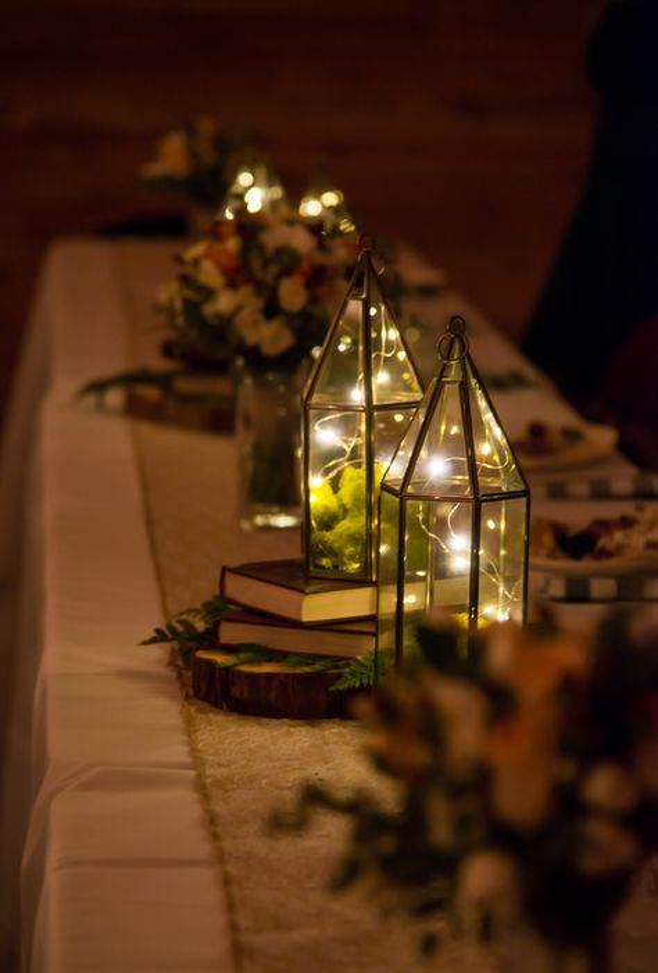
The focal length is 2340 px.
**Question:** Tell which is farther away: the tall glass lantern @ (453,511) or the glass mason jar.
**Answer:** The glass mason jar sits farther back.

**Question:** What's the minimum gripper opening that fits around the tall glass lantern @ (453,511)?
**Answer:** My estimate is 0.11 m.

**Question:** If you measured the tall glass lantern @ (453,511) with a tape, what would you get along its longest side?
**Answer:** 0.27 m end to end.

**Question:** How wide must the gripper open to fit around the floral arrangement @ (256,292)?
**Answer:** Maybe 0.22 m.

